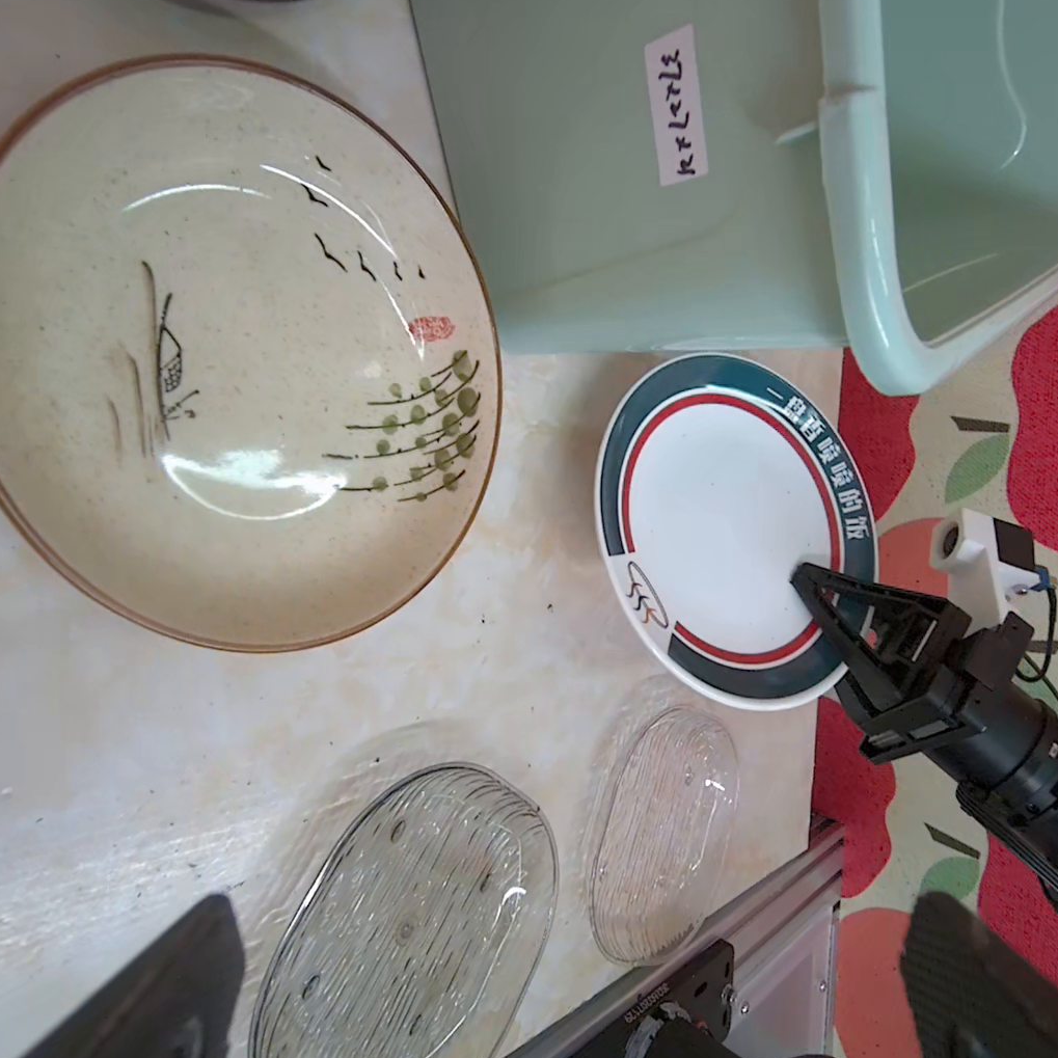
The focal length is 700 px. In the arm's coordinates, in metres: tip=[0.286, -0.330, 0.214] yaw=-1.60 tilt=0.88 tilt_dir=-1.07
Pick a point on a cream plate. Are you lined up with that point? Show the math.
Cream plate: at (221, 322)
Spot straight below the gripper: (130, 662)
Gap right in the image: about 0.029 m
Gap up in the image: about 0.108 m
Image right, in the arm's axes = (cos(yaw), sin(yaw)) = (cos(-1.60), sin(-1.60)) = (-0.029, -1.000)
Image up, in the arm's axes = (-sin(yaw), cos(yaw)) = (1.000, -0.029)
Move = gap right * image right + gap up * image up = 0.029 * (-0.029, -1.000) + 0.108 * (1.000, -0.029) = (0.107, -0.032) m
Target = tip + move = (0.286, -0.330) + (0.107, -0.032) = (0.393, -0.362) m
Distance to move = sqrt(0.107^2 + (-0.032)^2) = 0.112 m
Lined up (within 0.02 m)? 0.112 >= 0.02, so no
